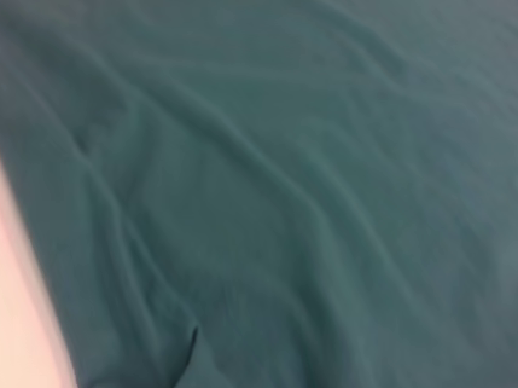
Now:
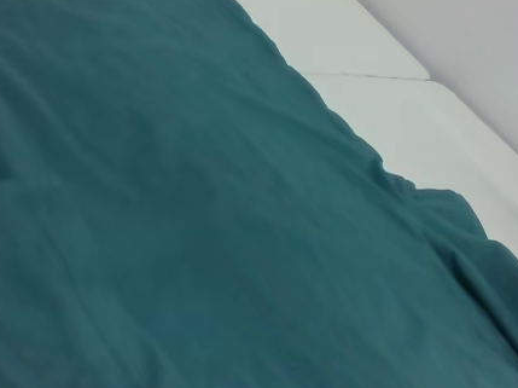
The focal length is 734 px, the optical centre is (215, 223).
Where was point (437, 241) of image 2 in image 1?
out of view
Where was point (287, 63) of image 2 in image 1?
out of view
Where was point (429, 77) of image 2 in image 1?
out of view
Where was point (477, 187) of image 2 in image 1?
out of view
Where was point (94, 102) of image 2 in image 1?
[425, 220]
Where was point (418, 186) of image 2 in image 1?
out of view
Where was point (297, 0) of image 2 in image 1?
out of view
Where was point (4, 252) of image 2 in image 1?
out of view
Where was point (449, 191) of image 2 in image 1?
out of view
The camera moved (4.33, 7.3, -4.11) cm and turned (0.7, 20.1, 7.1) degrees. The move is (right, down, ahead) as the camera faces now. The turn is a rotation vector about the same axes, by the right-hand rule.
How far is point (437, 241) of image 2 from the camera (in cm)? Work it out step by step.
In image 1: out of view, so can't triangulate
Estimated depth ≈ 54.9 cm
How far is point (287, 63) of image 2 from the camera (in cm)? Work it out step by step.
In image 1: out of view, so can't triangulate
Estimated depth ≈ 65.7 cm
